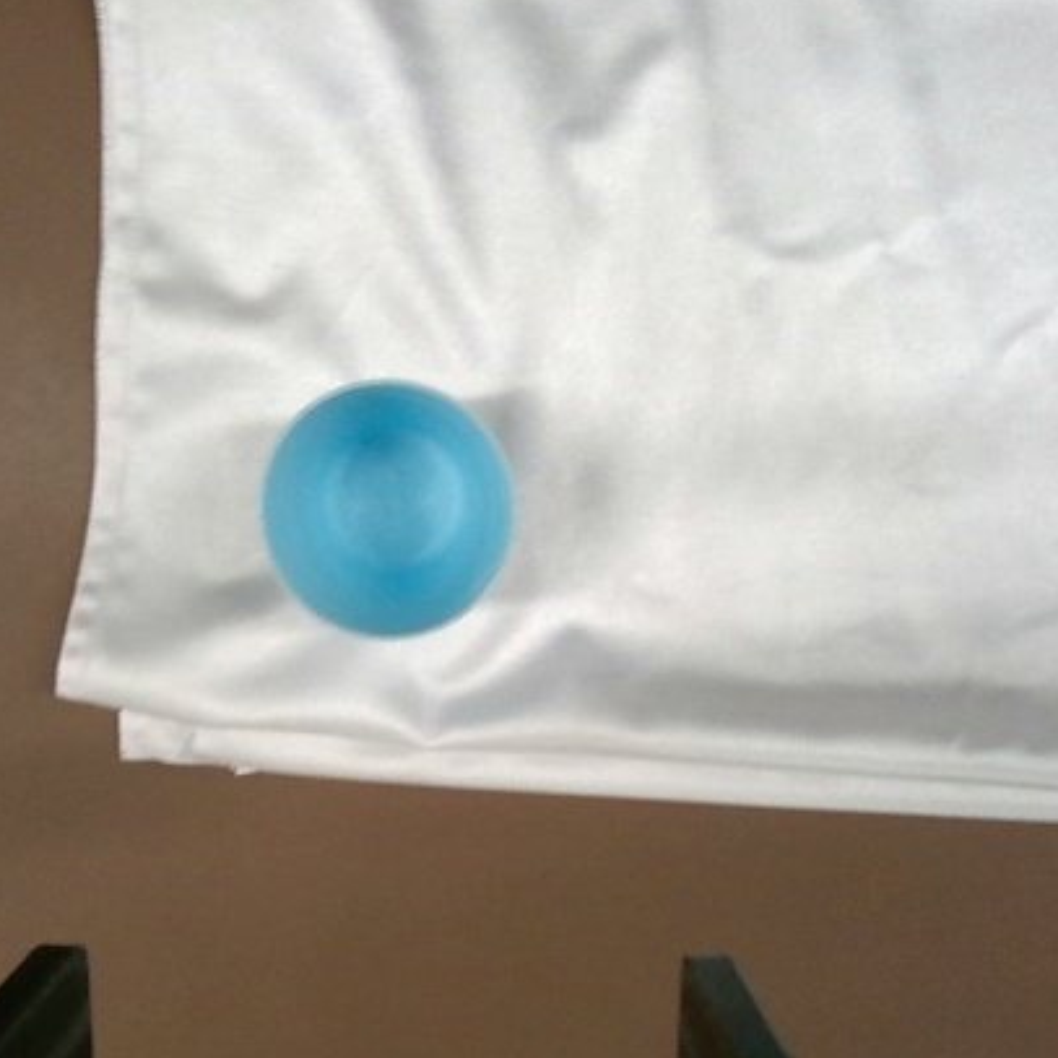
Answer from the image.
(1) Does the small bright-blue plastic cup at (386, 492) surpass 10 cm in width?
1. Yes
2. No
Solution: 2.
